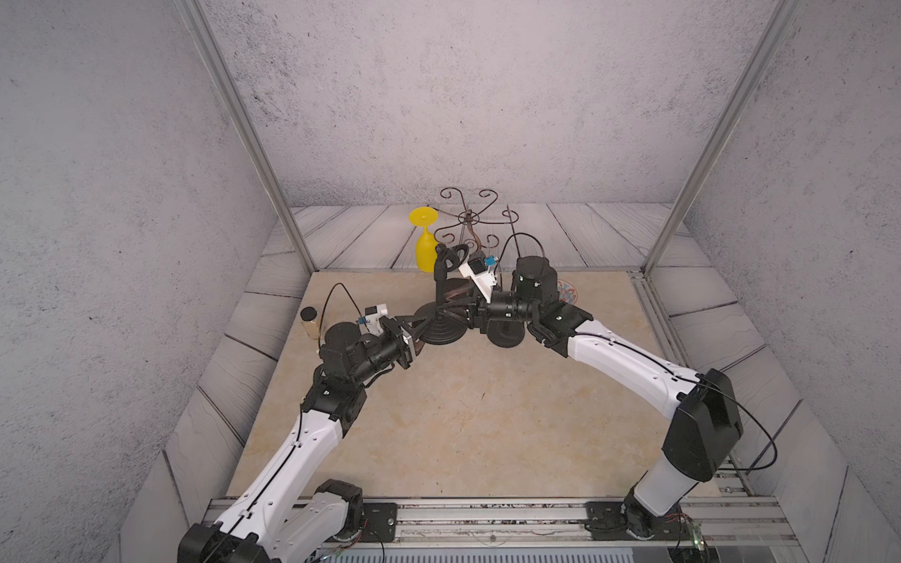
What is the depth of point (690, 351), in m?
1.061
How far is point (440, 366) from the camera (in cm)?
99.7
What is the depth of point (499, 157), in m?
0.975
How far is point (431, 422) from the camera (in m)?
0.893
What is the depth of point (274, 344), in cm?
102.2
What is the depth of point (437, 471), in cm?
81.8
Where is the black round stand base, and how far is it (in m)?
(508, 333), 1.064 m
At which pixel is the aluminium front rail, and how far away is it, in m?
(371, 525), 0.739 m
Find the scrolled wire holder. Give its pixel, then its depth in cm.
(473, 219), 92.1 cm
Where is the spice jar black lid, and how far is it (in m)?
(309, 313), 0.992 m
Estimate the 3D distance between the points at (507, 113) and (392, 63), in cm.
29.3
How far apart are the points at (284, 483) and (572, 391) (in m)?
0.717
